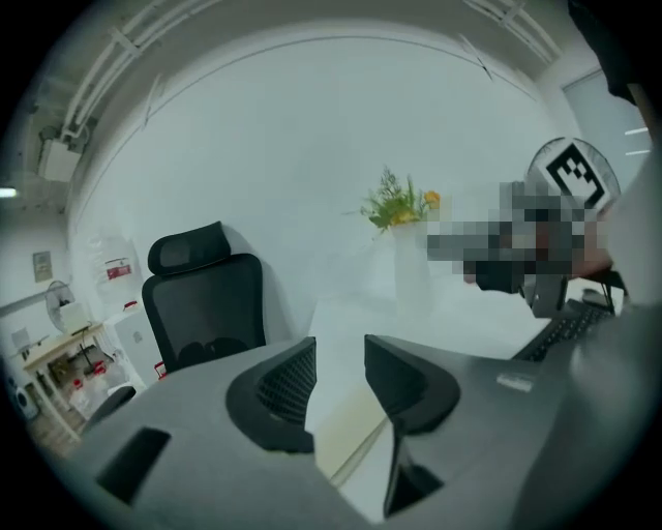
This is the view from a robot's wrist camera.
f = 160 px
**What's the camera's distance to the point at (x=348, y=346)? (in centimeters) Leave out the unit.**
31.0

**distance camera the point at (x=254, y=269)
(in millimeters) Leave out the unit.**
527

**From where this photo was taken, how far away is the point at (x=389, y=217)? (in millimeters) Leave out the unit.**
329

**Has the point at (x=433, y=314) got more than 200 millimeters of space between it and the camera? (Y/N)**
Y

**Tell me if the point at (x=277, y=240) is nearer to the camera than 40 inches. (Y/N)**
Y

